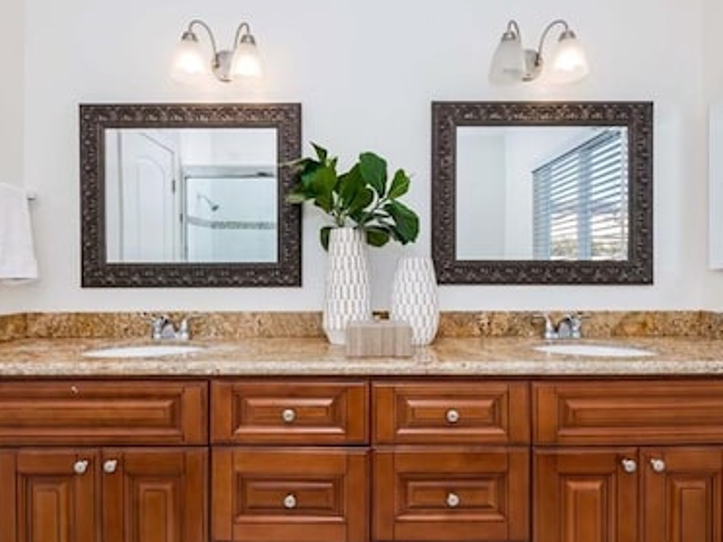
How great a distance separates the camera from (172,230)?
2.38 m

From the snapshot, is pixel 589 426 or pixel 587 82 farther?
pixel 587 82

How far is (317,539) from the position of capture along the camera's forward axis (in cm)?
174

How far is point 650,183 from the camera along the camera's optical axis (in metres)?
2.39

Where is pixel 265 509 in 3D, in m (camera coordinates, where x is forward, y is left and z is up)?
(1.75, 0.26, -0.65)

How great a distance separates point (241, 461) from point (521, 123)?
5.08ft

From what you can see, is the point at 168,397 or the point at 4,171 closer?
the point at 168,397

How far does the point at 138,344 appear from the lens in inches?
89.7

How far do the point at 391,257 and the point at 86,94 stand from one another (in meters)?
1.30

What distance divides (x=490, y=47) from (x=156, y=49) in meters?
1.25

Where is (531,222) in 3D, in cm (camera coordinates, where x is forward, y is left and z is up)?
(237, -63, 18)

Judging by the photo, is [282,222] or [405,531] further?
[282,222]

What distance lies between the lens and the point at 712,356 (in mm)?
1814

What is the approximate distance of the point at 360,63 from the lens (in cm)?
241

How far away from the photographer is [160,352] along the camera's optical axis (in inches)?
83.9

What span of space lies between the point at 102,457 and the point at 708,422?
1648 millimetres

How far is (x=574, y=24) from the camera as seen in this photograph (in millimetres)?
2410

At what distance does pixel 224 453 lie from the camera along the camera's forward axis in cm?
174

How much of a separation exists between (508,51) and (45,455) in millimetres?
1922

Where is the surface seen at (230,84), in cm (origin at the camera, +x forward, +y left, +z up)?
(239, 49, 69)

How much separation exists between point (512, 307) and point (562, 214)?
15.4 inches
